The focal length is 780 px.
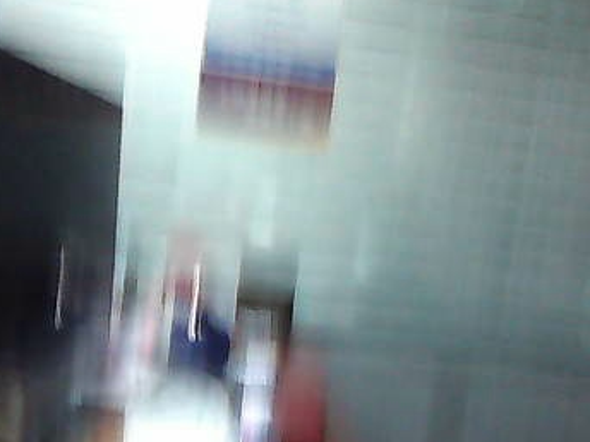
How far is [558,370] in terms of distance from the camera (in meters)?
1.840

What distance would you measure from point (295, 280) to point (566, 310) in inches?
26.62

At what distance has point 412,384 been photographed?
178.2cm

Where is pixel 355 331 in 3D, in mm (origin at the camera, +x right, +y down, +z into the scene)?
(141, 256, 1781)

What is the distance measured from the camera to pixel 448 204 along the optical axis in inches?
70.56

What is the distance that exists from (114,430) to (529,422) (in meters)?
1.131

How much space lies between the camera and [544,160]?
1.808 m

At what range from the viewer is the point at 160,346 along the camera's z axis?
4.681 ft

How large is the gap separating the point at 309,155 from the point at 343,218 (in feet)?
0.532

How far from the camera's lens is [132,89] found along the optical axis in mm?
1674

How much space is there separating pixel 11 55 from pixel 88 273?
1.490ft

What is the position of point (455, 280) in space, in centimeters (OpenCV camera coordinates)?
(37.7, 13.8, 180.7)

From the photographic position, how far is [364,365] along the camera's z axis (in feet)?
5.796

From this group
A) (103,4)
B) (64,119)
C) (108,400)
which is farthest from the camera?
(103,4)

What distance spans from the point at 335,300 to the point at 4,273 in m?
1.054

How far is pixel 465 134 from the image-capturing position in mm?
1777

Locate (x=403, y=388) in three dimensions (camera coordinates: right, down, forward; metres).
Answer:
(0.254, 0.390, 1.780)

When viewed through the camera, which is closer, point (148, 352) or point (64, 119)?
point (64, 119)

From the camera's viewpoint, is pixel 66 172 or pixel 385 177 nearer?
pixel 66 172

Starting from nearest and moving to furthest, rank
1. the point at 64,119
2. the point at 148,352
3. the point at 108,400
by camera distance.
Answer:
the point at 64,119 → the point at 108,400 → the point at 148,352

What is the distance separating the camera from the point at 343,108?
5.697 feet

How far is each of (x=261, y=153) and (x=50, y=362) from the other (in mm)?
826

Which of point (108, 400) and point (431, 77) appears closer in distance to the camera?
point (108, 400)
